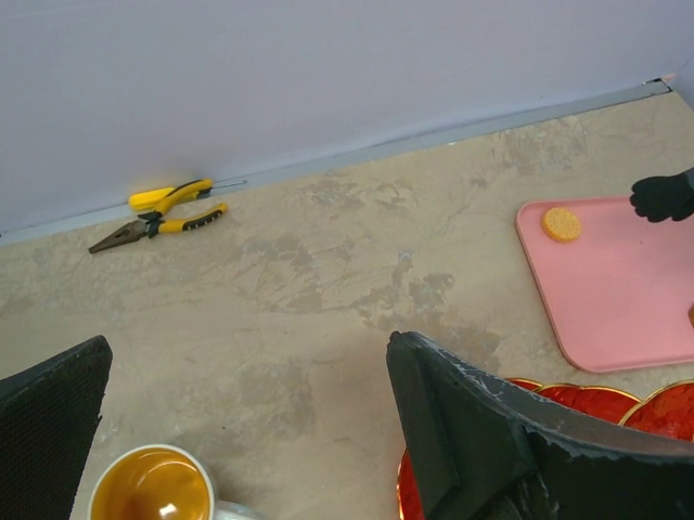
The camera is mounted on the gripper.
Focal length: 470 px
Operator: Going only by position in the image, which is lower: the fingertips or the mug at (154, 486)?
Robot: The mug at (154, 486).
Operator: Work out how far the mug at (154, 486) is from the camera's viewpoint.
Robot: About 420 millimeters.
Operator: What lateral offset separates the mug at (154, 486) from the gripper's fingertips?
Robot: Left: 107 millimeters.
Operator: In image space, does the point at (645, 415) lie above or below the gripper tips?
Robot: Below.
